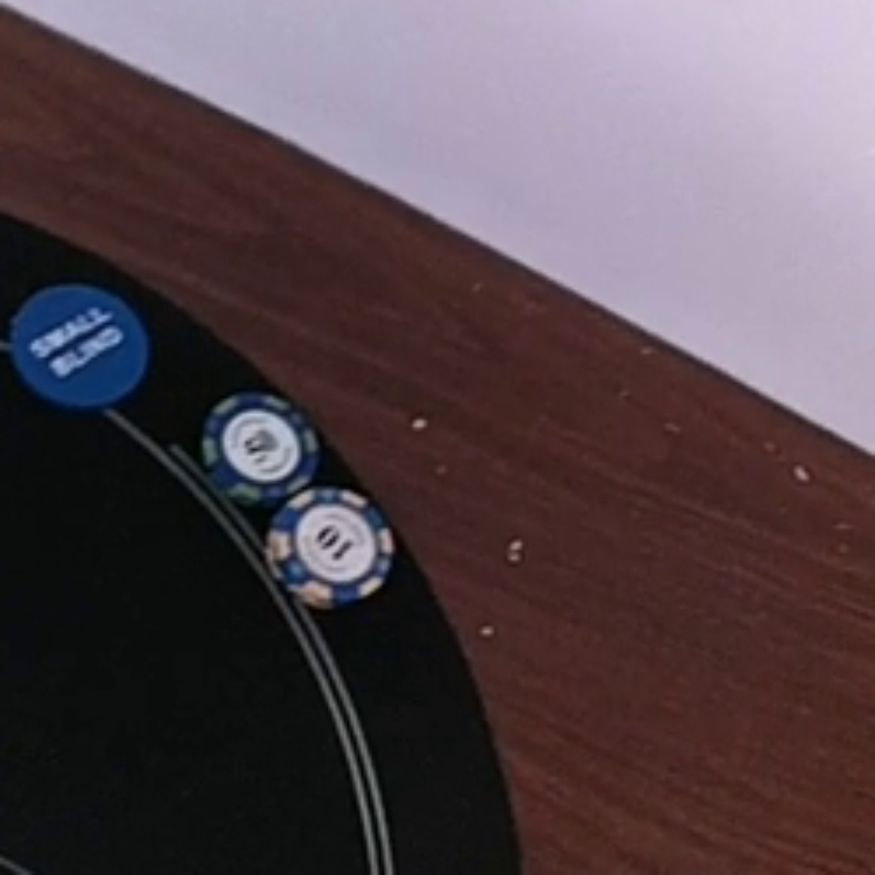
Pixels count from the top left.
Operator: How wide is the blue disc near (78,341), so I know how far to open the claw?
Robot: roughly 4.8cm
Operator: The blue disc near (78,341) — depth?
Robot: roughly 40.4cm
